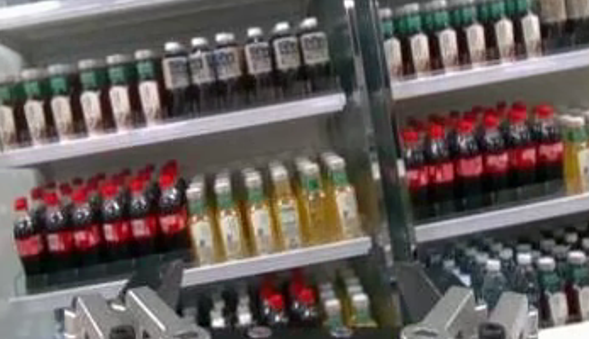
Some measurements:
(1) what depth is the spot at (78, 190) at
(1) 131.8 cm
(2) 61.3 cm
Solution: (1) 131.8 cm
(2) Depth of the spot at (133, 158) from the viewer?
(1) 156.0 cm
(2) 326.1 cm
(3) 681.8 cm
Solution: (1) 156.0 cm
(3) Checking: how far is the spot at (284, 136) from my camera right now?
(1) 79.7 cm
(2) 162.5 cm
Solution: (2) 162.5 cm
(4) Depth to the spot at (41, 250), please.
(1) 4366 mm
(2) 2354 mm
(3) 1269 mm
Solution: (3) 1269 mm
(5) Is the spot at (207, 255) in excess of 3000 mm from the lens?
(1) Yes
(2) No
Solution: (2) No
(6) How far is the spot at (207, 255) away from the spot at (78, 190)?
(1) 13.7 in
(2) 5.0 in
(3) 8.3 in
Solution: (1) 13.7 in
